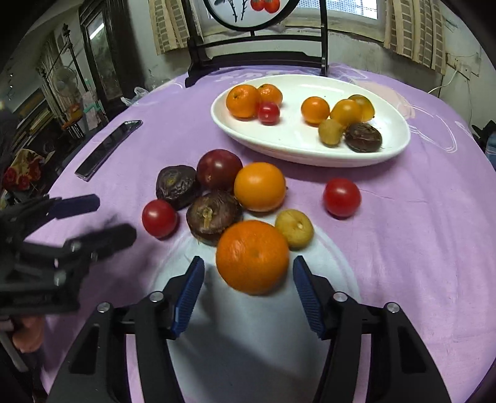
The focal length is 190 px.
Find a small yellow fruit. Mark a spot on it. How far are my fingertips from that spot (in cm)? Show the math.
Where the fingertips would meet: pixel (250, 264), depth ~ 12.9 cm
Small yellow fruit: pixel (293, 224), depth ~ 11.8 cm
Ahead = object depth - fingertip depth = 11.8 - 12.9 = -1.1 cm
Right of the fingertips ~ 2.7 cm
Down from the fingertips ~ -2.8 cm
Straight-line distance = sqrt(ahead**2 + right**2 + down**2) = sqrt((-1.1)**2 + 2.7**2 + (-2.8)**2) = 4.0 cm
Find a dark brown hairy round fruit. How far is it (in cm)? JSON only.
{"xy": [178, 186], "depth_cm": 15.5}
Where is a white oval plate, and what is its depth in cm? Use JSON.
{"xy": [291, 140], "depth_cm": 19.0}
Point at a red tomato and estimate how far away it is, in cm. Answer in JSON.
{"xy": [341, 193], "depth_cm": 12.7}
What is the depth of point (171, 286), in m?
0.082
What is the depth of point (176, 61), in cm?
97.1
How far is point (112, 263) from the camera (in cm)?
14.0
